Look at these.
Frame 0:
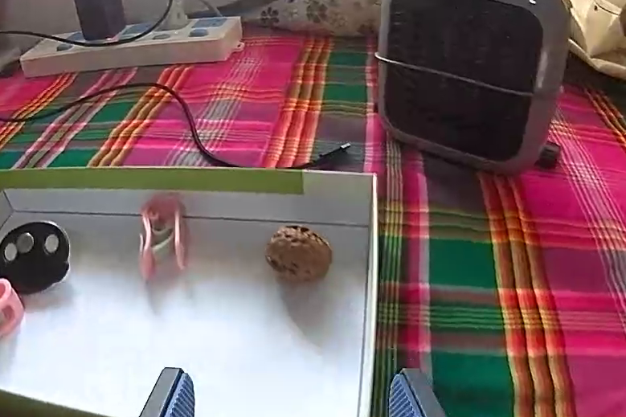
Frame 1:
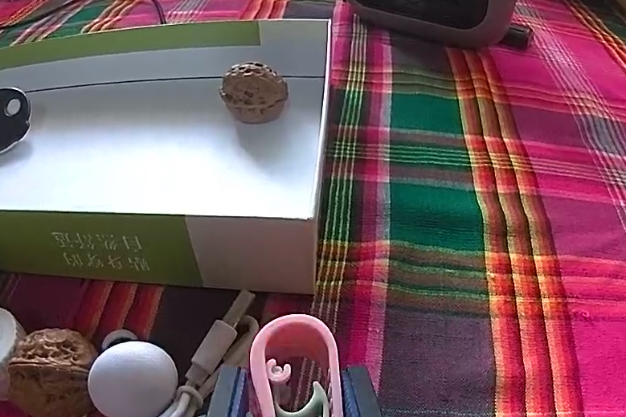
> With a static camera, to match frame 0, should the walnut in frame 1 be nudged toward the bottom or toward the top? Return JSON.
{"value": "toward the bottom"}
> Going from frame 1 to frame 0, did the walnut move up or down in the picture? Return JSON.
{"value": "down"}
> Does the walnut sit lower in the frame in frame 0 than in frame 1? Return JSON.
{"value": "yes"}
